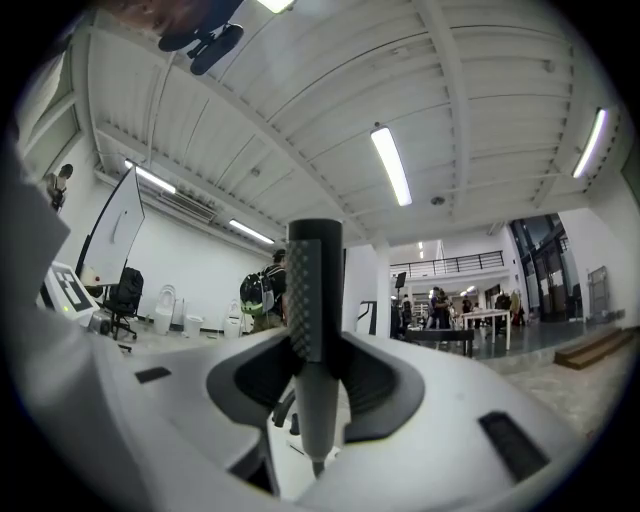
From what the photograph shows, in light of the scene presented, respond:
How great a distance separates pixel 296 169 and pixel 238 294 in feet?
12.658

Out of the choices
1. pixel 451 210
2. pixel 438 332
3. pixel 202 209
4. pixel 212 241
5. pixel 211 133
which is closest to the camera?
pixel 211 133

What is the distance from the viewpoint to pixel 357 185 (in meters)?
2.189

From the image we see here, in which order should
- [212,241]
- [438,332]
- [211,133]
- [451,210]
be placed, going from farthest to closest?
[212,241] → [451,210] → [438,332] → [211,133]

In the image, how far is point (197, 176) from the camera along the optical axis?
211.6 cm

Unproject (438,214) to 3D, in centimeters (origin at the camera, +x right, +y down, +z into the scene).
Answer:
(228.6, -76.6, 239.6)

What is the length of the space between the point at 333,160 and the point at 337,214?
123.4cm

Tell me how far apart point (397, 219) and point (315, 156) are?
79.15 inches

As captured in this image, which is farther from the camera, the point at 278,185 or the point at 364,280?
the point at 364,280

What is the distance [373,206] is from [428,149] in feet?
4.344

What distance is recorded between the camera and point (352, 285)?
357.5cm

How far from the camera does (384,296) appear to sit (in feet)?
8.622

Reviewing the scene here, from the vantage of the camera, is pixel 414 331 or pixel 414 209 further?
pixel 414 209

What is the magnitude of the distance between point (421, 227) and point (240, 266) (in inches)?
189.93

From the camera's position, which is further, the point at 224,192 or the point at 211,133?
the point at 224,192

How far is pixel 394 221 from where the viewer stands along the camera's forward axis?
2.888 metres

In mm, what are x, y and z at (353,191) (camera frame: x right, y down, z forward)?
(558, -1027, 2318)

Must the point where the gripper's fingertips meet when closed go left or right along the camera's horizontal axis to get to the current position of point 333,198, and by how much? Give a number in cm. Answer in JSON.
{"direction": "right", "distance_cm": 23.7}

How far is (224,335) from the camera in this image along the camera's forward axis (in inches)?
131.52

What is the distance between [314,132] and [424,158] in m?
1.419

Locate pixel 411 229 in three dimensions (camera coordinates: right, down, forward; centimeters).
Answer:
(188.8, -51.0, 278.1)

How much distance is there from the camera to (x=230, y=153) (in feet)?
5.758

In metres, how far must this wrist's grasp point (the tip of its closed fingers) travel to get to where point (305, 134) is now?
2.034

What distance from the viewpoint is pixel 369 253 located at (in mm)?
4652

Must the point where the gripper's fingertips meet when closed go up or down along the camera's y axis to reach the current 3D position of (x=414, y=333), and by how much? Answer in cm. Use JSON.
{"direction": "down", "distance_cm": 114.1}

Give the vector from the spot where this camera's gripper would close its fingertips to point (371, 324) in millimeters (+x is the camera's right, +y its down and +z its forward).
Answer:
(1124, 1450, 2849)

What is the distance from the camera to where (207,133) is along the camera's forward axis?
1410 mm
